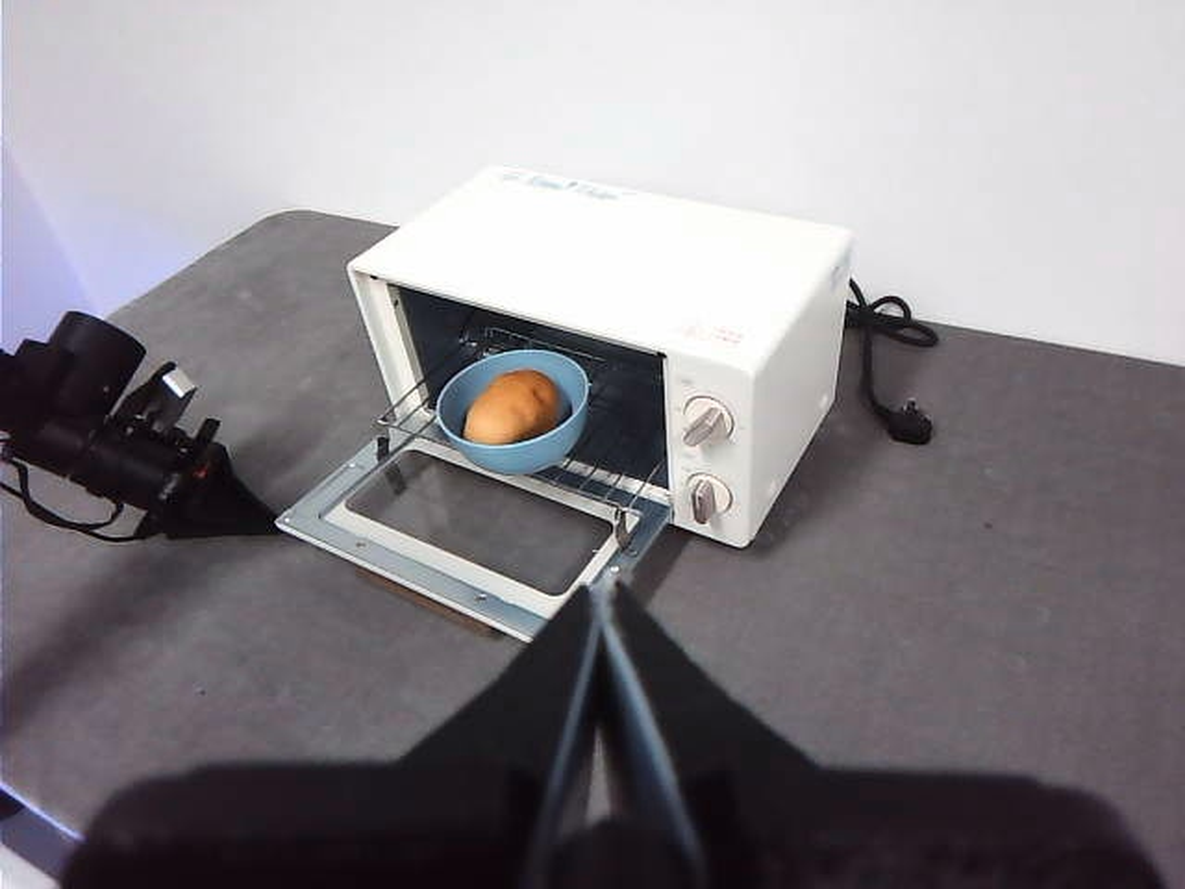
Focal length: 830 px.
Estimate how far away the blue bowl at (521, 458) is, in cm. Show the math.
Physical size: about 11.7 cm
Opposite edges: (437, 412), (586, 412)
Size in pixels = 586 - 437 = 149 px
Depth = focal length * physical size / size in pixels = 830 * 11.7 / 149 = 65.2 cm
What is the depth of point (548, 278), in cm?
64.1
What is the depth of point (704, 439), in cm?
59.7
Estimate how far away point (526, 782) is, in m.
0.068
